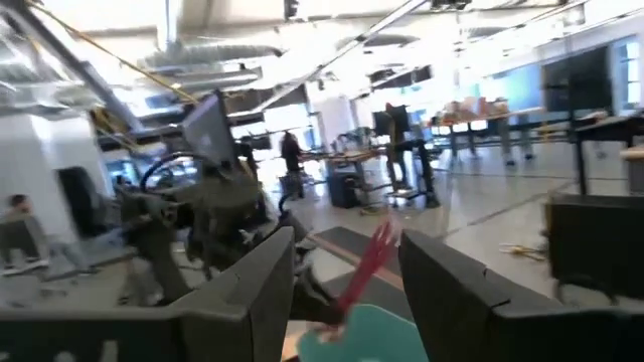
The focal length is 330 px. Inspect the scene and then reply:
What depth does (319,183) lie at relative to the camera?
5.859 meters

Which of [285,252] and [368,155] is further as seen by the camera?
[368,155]

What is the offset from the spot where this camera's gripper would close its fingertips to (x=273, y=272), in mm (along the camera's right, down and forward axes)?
(-21, 2, -35)

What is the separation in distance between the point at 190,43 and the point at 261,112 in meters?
1.664

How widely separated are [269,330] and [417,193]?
516.7 cm

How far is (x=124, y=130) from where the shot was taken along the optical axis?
518.1cm

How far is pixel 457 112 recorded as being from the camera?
554.0 centimetres

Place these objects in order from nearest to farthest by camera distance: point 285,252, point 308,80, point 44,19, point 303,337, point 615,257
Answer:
point 285,252 → point 303,337 → point 615,257 → point 44,19 → point 308,80

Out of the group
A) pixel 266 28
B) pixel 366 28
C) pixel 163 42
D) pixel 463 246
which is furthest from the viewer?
pixel 366 28

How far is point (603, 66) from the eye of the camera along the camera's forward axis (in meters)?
2.139

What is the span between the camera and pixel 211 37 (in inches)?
170.69

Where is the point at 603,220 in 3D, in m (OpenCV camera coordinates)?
(1.680, 0.224, 1.915)

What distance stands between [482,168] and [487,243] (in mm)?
3213

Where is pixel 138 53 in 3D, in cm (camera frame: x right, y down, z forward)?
(-222.3, -158.3, 397.1)

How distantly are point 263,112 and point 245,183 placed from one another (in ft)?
18.001

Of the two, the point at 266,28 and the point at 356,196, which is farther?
the point at 356,196

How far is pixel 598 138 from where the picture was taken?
223.7cm

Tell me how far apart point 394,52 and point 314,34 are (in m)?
1.582

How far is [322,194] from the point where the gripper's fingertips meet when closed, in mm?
6104

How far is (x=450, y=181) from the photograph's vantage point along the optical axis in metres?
5.807

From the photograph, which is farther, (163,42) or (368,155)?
(368,155)

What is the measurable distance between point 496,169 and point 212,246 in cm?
632.0

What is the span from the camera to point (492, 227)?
3.505m

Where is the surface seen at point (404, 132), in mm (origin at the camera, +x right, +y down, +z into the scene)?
(1275, -766, 4942)

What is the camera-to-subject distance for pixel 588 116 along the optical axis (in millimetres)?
2271

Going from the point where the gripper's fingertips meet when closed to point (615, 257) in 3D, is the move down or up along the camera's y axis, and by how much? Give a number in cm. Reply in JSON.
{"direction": "down", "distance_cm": 42.6}

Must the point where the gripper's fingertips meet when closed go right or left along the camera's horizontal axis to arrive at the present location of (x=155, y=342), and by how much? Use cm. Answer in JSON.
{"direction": "left", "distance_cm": 2.9}
